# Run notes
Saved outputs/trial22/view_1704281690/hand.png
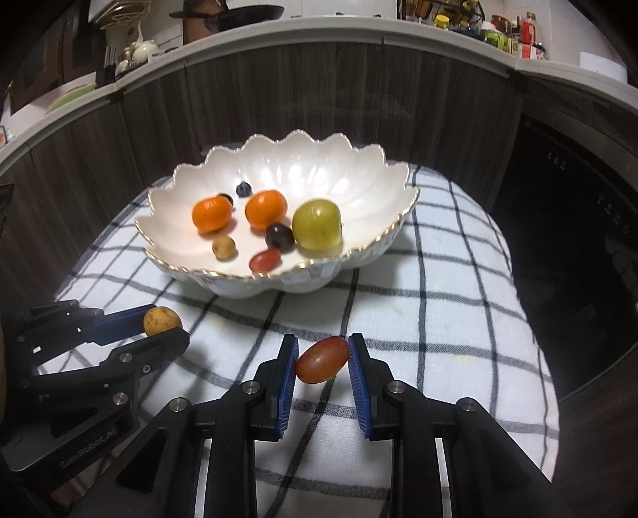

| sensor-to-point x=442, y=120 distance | 51.4 cm |
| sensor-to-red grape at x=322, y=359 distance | 10.9 cm |
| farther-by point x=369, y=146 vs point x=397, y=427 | 21.9 cm |
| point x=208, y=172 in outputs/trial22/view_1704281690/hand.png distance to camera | 29.0 cm |
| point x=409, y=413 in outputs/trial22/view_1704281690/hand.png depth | 6.3 cm |
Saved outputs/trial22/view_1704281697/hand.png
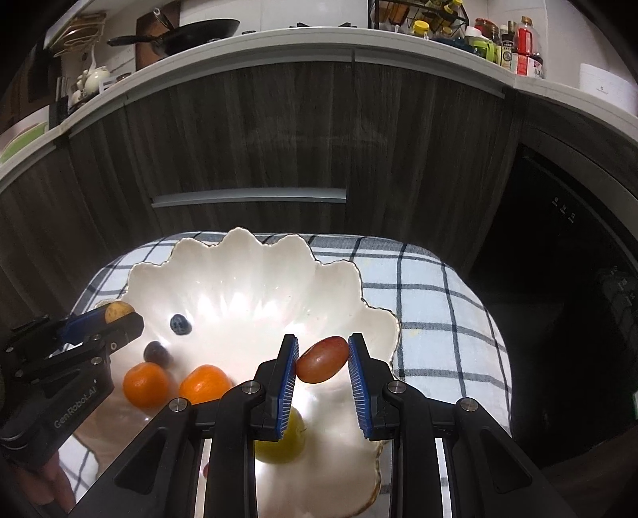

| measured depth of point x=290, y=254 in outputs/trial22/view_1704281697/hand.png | 23.7 cm |
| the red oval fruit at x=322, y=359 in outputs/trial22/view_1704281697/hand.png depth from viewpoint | 10.9 cm |
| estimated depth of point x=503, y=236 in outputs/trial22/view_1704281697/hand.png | 49.3 cm |
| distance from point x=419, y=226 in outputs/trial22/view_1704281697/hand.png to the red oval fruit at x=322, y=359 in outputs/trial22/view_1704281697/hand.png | 60.1 cm |
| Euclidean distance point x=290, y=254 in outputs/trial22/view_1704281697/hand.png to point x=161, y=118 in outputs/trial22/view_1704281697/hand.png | 55.4 cm |
